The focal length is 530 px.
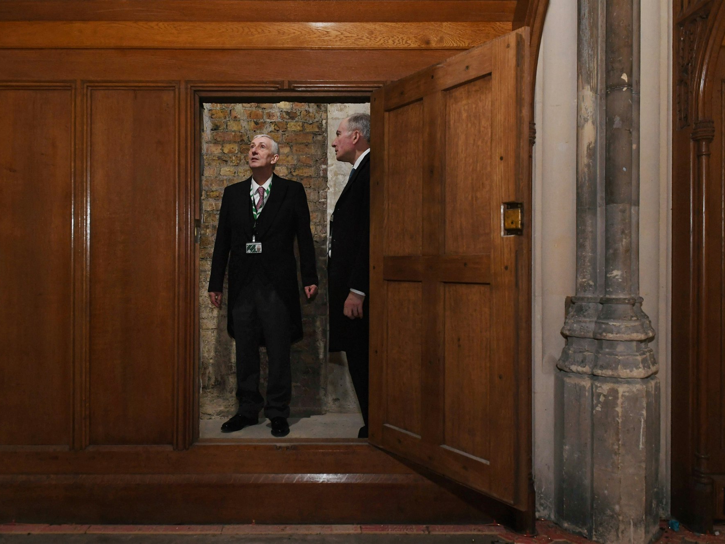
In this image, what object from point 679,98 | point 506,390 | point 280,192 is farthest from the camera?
point 280,192

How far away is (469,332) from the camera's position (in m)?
2.22

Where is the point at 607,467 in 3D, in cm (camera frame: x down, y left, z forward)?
(85, -107, 231)

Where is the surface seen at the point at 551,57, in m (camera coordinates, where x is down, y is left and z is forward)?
(-1.03, -0.90, 2.53)

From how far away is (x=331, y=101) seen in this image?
2725mm

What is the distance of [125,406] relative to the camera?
8.40ft

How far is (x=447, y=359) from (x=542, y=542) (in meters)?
0.92

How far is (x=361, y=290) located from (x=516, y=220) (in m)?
1.00

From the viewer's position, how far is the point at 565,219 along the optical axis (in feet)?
8.30

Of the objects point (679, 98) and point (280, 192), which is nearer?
point (679, 98)

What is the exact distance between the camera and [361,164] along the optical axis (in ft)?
9.64

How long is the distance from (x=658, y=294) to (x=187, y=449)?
239cm

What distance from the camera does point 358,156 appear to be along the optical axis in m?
3.14

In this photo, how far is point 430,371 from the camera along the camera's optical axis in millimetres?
2353

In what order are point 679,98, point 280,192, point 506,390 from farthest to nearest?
point 280,192 > point 679,98 > point 506,390

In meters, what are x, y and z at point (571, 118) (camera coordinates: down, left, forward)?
(-0.73, -0.99, 2.52)

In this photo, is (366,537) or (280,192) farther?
(280,192)

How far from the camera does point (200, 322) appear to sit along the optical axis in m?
3.93

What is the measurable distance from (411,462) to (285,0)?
2298 mm

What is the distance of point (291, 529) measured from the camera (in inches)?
97.4

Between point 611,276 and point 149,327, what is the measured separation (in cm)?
218

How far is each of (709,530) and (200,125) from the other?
10.2ft
